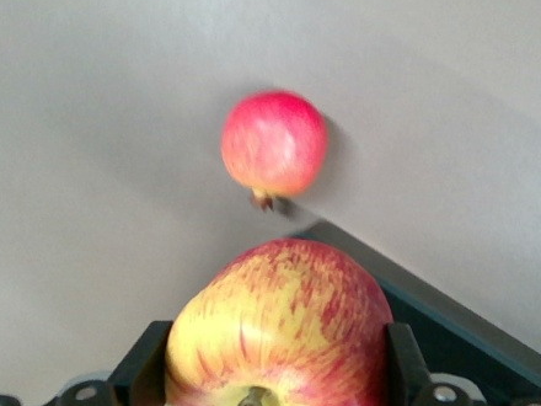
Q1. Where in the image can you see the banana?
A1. Not in view

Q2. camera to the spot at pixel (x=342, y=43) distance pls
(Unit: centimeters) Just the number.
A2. 36.4

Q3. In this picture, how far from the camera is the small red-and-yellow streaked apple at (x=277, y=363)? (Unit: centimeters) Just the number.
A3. 12.1

